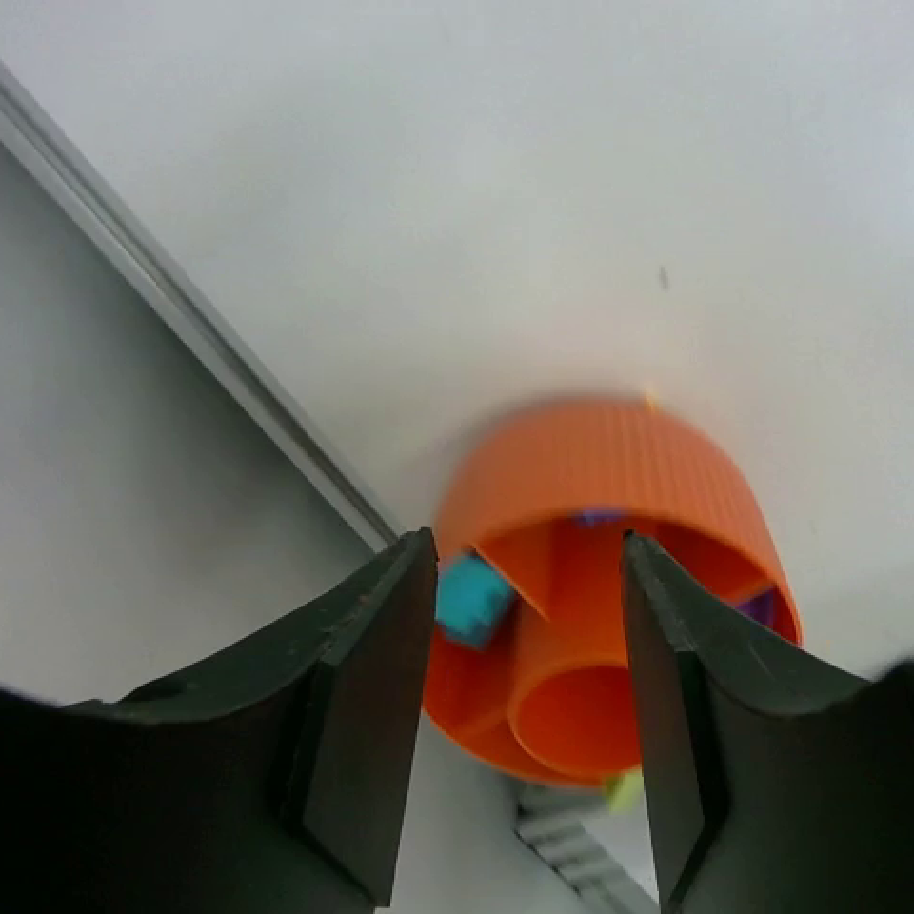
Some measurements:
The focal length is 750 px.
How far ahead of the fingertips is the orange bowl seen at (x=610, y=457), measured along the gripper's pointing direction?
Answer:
81 millimetres.
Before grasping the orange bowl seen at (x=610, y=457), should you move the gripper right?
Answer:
Yes.
